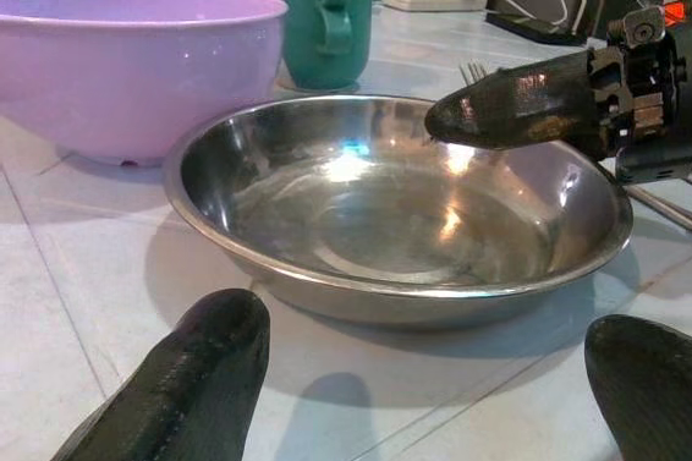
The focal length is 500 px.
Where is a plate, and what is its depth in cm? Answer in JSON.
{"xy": [404, 208], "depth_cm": 21.6}
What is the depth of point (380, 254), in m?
0.193
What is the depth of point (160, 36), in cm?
17.2
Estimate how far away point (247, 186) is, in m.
0.204
